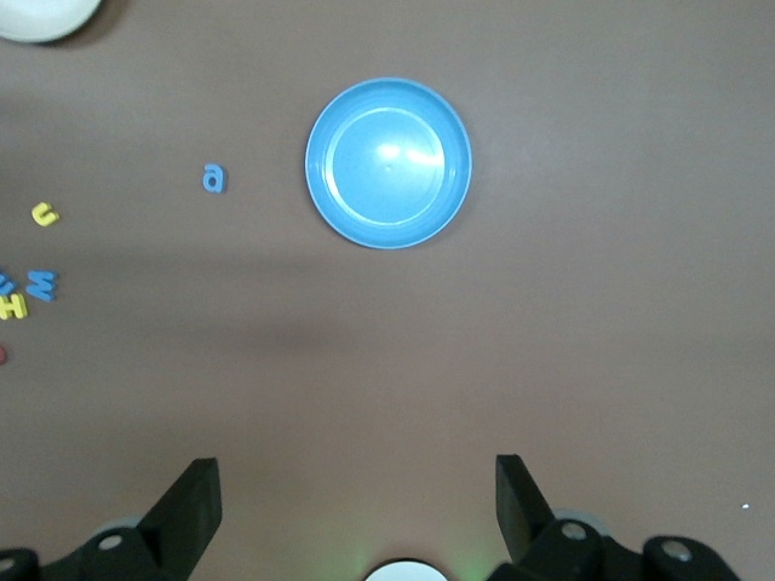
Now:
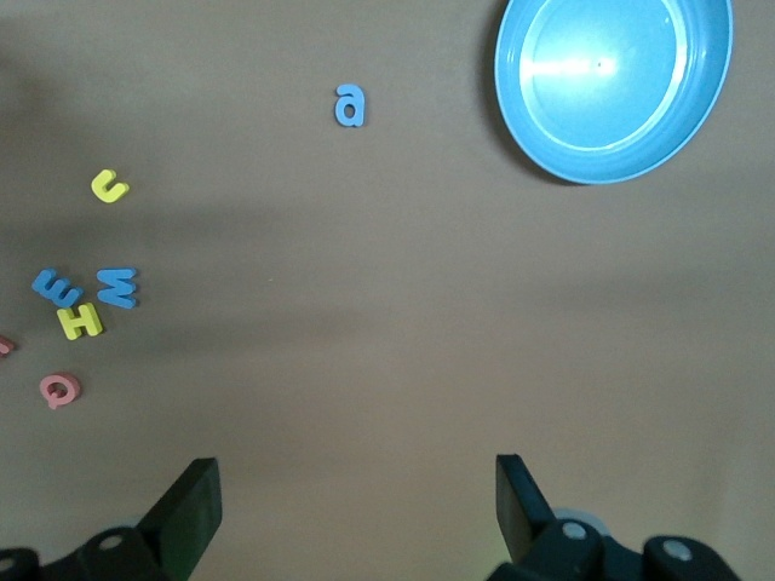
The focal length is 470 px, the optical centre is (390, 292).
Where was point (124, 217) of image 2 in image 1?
[52, 236]
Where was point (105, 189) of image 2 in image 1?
[41, 215]
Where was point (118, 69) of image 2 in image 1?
[59, 139]
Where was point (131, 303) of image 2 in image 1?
[50, 297]
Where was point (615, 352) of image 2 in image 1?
[409, 377]
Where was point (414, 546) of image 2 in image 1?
[251, 520]
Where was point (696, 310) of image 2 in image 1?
[471, 351]
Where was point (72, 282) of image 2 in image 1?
[9, 277]
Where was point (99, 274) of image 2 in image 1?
[30, 273]
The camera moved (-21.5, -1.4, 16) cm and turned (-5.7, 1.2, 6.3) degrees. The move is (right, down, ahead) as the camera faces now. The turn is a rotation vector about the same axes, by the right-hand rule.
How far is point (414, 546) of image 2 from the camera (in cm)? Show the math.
Match in image 1: (251, 520)
Lens distortion: small
With the camera's turn undone = (251, 520) rotated by (5.7, -1.2, -6.3) degrees = (269, 480)
Disparity in x = 269 − 414 = -145 px
Pixels from centre = 269 − 390 = -121 px
Depth = (focal length × move right − pixels from centre × move ahead) / disparity = (470 × (-21.5) − (-121) × 16) / (-145) = (-10105 − (-1936)) / (-145) = -8169 / (-145) = 56.3 cm
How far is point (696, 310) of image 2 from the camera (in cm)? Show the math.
Match in image 1: (471, 351)
Lens distortion: small
With the camera's turn undone = (471, 351) rotated by (5.7, -1.2, -6.3) degrees = (464, 295)
Disparity in x = 464 − 696 = -232 px
Pixels from centre = 464 − 390 = 74 px
Depth = (focal length × move right − pixels from centre × move ahead) / disparity = (470 × (-21.5) − 74 × 16) / (-232) = (-10105 − 1184) / (-232) = -11289 / (-232) = 48.7 cm
